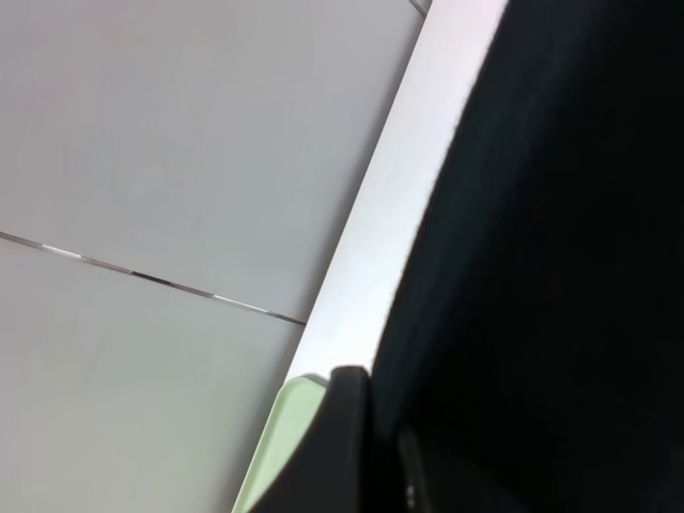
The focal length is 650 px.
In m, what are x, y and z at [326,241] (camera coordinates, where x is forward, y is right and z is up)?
(0.799, -0.018, 0.015)

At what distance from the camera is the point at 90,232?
0.599 metres

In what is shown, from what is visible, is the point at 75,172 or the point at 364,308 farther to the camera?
the point at 364,308

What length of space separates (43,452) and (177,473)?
166 mm

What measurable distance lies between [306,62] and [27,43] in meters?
0.292

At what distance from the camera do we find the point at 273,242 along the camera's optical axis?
752 millimetres

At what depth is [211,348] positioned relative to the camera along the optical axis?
73.2 centimetres

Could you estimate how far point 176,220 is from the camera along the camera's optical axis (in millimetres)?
657

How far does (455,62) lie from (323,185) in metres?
0.205

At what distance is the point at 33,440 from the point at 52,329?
4.28 inches

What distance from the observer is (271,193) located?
2.411 feet

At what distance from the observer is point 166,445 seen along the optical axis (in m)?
0.720

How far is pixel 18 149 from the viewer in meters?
0.539

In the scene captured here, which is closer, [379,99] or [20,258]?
[20,258]

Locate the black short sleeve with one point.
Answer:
(556,277)

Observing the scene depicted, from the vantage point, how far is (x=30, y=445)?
0.612 meters

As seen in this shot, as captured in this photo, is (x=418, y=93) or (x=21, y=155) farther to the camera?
(x=418, y=93)

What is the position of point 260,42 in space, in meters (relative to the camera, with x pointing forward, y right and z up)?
(0.672, -0.083, 0.217)
